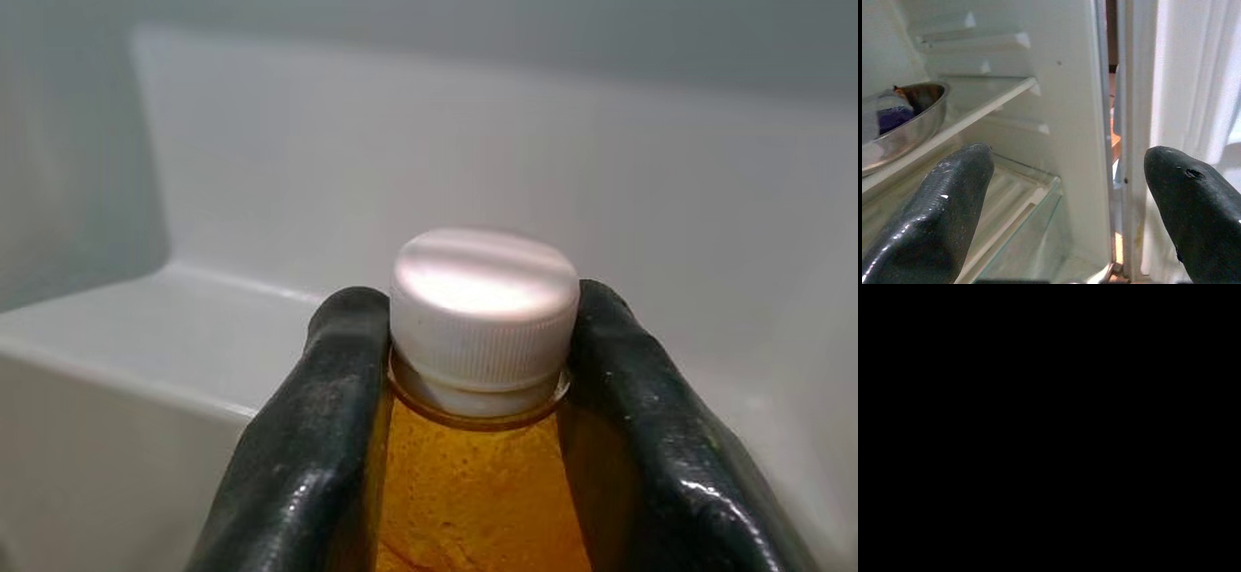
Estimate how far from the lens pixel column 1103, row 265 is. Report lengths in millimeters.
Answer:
From the viewpoint of this photo, pixel column 1103, row 265 is 494mm away.
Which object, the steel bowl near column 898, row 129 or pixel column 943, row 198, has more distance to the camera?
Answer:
Ranking the steel bowl near column 898, row 129 and pixel column 943, row 198 by depth, the farther comes out as the steel bowl near column 898, row 129.
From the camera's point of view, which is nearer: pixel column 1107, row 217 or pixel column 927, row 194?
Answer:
Measured from the camera, the closer of pixel column 1107, row 217 and pixel column 927, row 194 is pixel column 927, row 194.
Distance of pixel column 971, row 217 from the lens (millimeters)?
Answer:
In camera coordinates, pixel column 971, row 217 has a depth of 77mm.
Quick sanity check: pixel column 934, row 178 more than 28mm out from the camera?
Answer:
yes
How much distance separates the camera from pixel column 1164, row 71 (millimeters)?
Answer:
The z-distance from the camera to pixel column 1164, row 71 is 212mm.
